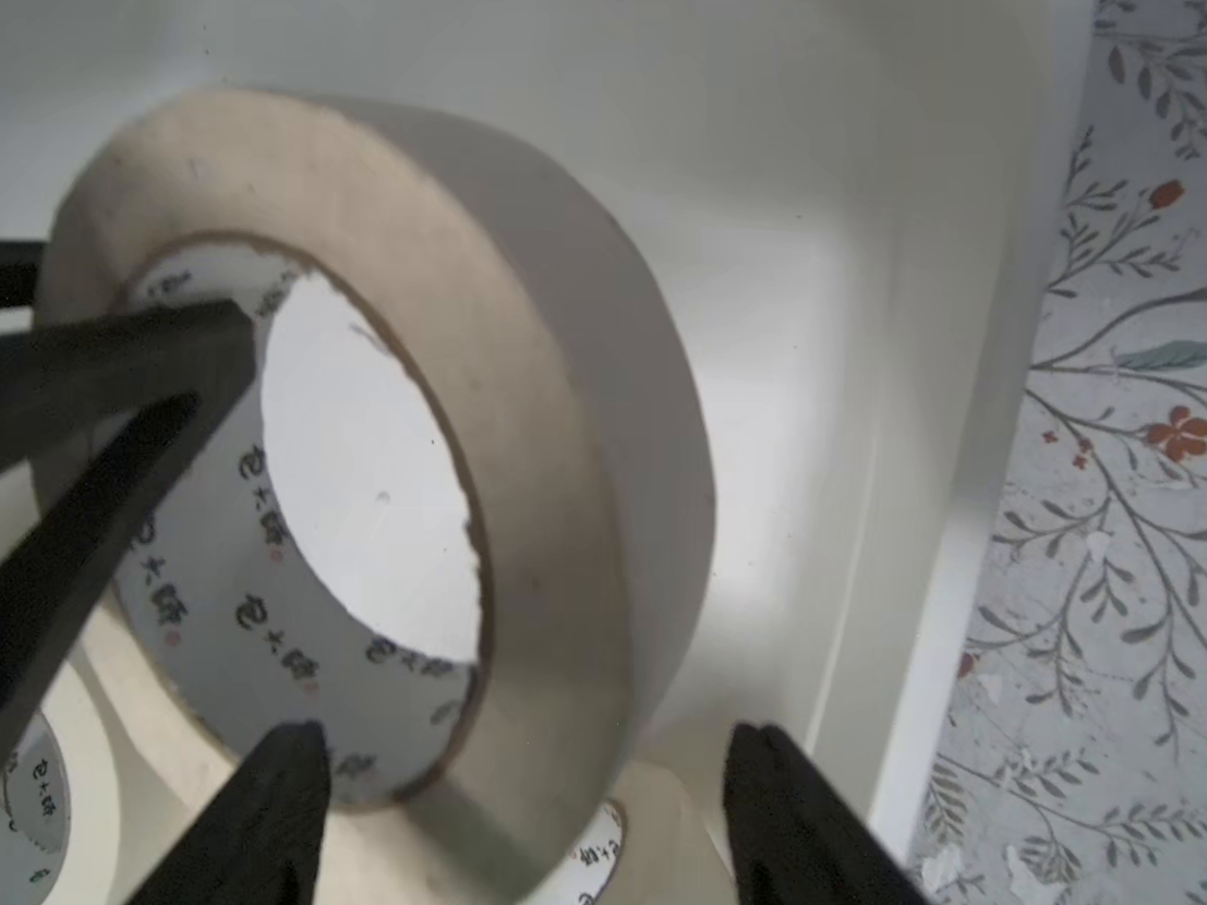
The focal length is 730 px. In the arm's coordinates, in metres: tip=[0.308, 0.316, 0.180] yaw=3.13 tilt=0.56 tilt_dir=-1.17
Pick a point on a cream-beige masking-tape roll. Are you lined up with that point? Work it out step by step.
Cream-beige masking-tape roll: at (241, 192)
Spot straight below the gripper: (537, 765)
Gap right in the picture ≈ -0.037 m
Gap up in the picture ≈ 0.070 m
Picture right, in the arm's axes = (cos(yaw), sin(yaw)) = (cos(3.13), sin(3.13)) = (-1.000, 0.012)
Picture up, in the arm's axes = (-sin(yaw), cos(yaw)) = (-0.012, -1.000)
Move = gap right × picture right + gap up × picture up = -0.037 × (-1.000, 0.012) + 0.070 × (-0.012, -1.000) = (0.036, -0.070) m
Goal = tip + move = (0.308, 0.316) + (0.036, -0.070) = (0.344, 0.246) m
Distance to move = √(0.036² + (-0.070)²) = 0.079 m
Lined up (within 0.02 m)? 0.079 ≥ 0.02, so no
